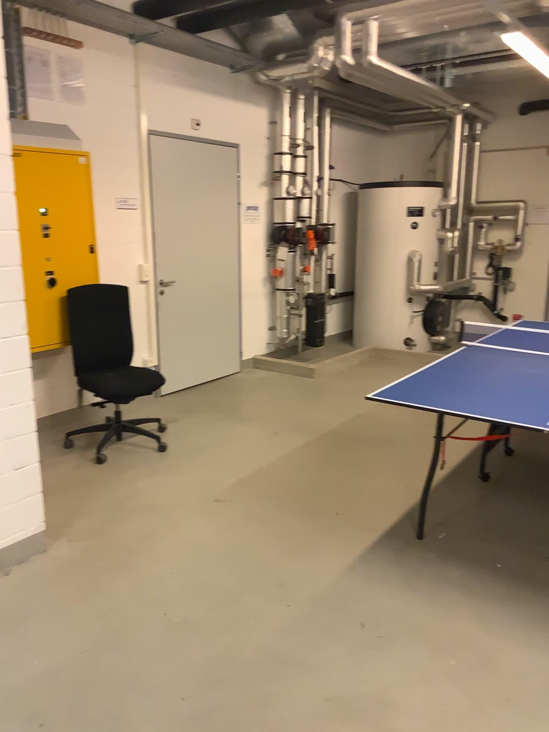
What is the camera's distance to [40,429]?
4.47 metres

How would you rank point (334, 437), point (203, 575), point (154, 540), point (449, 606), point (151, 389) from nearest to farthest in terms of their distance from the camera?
point (449, 606) → point (203, 575) → point (154, 540) → point (151, 389) → point (334, 437)

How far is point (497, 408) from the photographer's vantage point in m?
2.53

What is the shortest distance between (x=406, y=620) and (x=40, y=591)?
1.51 meters

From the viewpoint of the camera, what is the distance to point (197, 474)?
147 inches

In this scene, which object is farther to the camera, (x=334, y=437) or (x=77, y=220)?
(x=334, y=437)

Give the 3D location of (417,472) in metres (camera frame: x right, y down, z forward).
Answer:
(0.91, 0.72, 3.83)

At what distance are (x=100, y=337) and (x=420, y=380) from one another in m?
2.31

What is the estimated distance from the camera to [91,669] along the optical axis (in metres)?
2.11

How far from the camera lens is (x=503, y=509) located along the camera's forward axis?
3.31 m

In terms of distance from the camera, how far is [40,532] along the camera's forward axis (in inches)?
112

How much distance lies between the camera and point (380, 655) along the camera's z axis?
86.2 inches

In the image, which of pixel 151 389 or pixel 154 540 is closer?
pixel 154 540

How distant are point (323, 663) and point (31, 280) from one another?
2.97 m

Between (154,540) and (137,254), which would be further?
(137,254)

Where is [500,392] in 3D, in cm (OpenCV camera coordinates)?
(105, 16, 281)

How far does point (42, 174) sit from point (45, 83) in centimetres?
71

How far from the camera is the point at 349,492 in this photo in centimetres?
353

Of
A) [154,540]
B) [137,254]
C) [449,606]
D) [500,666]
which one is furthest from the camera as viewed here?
[137,254]

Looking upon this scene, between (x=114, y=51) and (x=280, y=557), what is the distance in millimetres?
3878

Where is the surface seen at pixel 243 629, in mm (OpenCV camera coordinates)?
(-116, 1036, 2320)

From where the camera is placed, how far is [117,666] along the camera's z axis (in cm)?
212

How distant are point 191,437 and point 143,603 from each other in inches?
77.4
